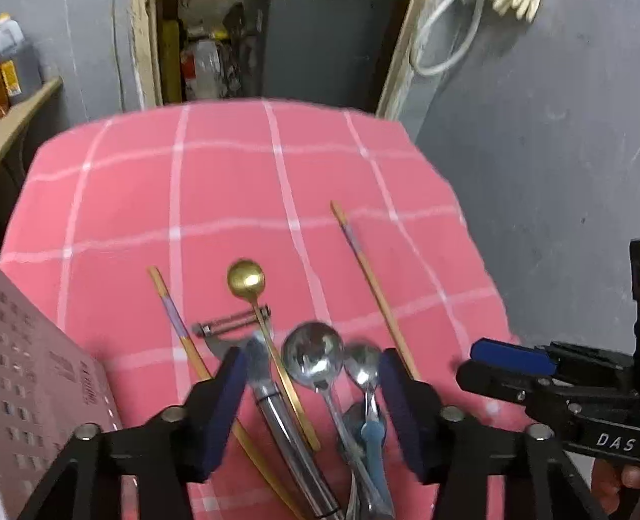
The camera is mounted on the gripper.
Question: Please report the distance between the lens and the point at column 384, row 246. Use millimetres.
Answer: 279mm.

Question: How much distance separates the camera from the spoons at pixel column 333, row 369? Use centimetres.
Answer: 19.7cm.

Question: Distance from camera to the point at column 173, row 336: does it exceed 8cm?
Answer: Yes.

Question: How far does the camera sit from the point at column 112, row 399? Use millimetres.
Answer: 159mm.

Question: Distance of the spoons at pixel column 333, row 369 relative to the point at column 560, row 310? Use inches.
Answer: 24.9in.

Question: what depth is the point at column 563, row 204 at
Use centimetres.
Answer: 50.4cm.

